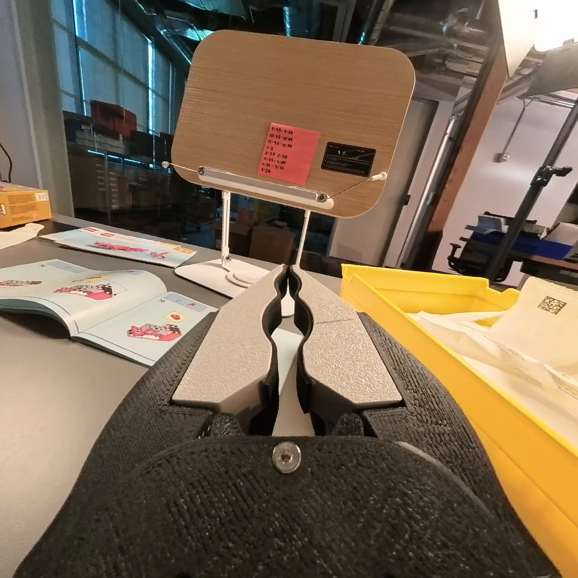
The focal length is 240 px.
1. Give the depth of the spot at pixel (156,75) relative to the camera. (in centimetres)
Depth: 446.4 centimetres.
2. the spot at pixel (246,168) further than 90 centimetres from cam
No
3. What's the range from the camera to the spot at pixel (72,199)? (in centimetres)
Maybe 294.0 centimetres.
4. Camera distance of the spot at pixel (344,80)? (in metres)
Looks like 0.345 metres.
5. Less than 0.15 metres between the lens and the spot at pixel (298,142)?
No
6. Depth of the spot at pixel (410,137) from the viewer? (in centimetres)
Depth: 346.9 centimetres.
